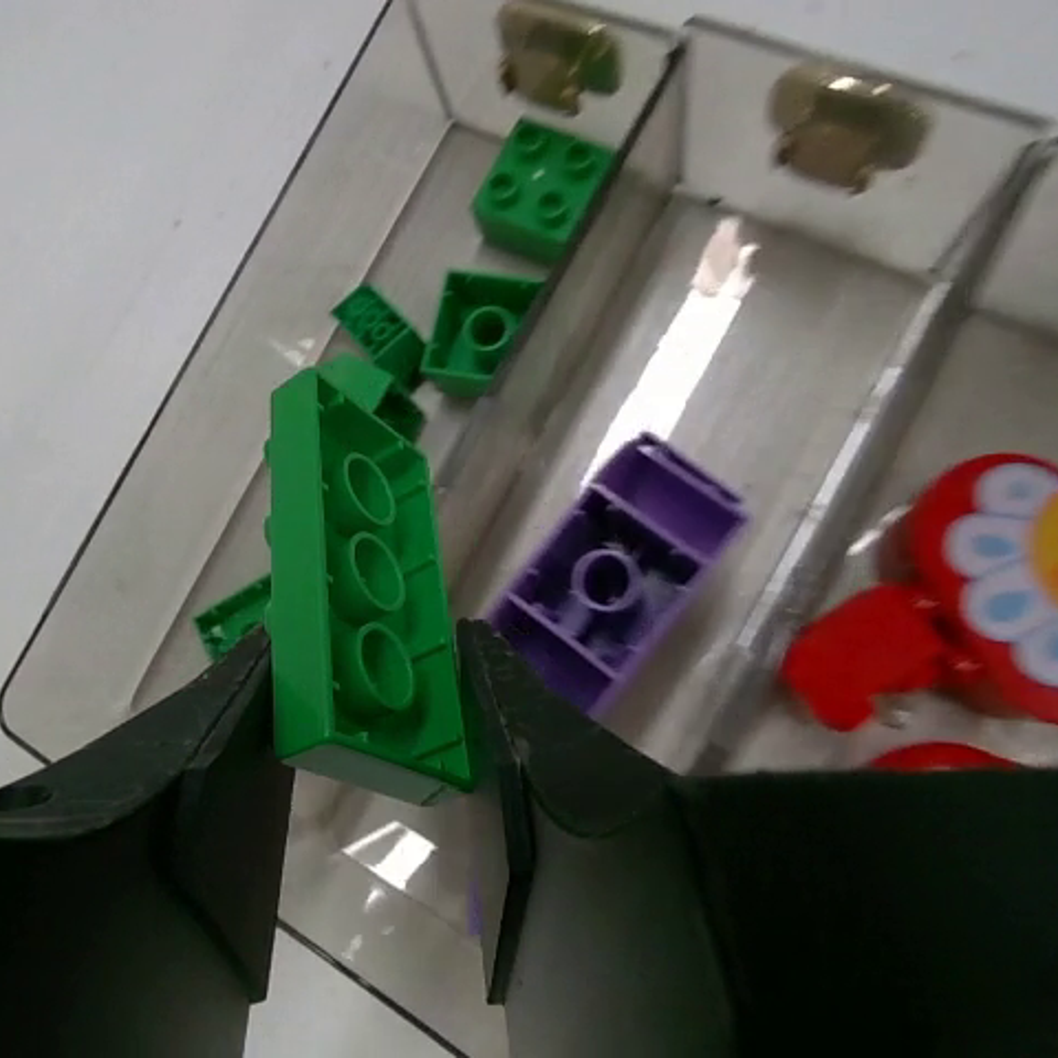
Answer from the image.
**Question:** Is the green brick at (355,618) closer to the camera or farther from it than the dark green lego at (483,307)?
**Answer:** Closer.

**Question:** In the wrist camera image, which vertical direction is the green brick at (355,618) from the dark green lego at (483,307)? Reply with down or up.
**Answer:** Down.

